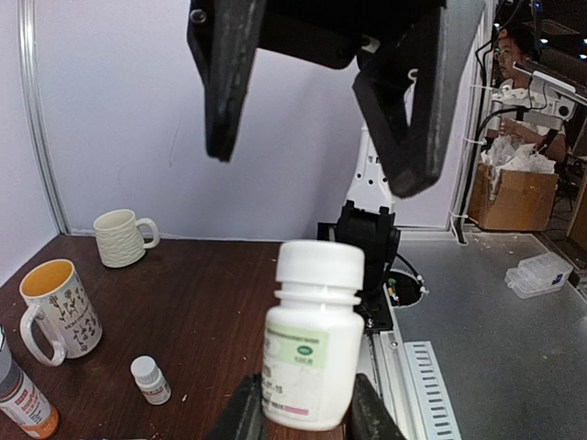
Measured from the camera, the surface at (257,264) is 56.0 cm away.
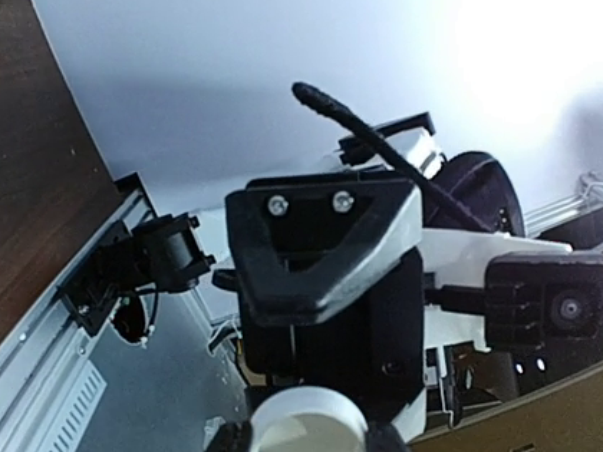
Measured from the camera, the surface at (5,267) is 41.3 cm away.
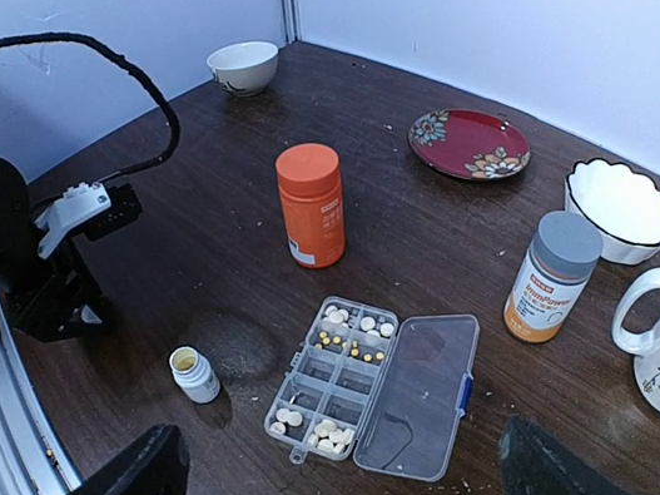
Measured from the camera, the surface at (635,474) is 23.7 cm away.
